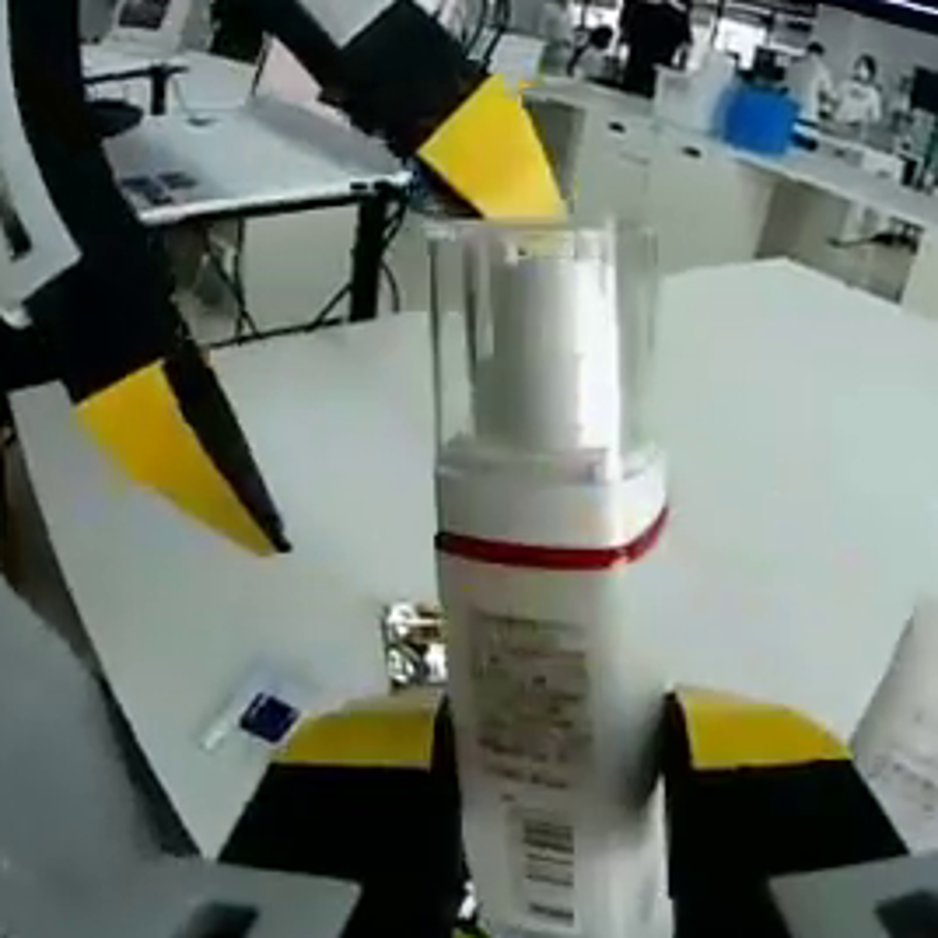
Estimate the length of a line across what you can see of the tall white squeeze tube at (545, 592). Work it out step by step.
True size ≈ 2.5 cm
Opposite edges: (443, 595), (642, 590)
Apparent size = √((642 − 443)² + (595 − 590)²) = 199 px
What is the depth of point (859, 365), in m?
0.824
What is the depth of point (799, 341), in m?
0.856
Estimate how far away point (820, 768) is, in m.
0.078
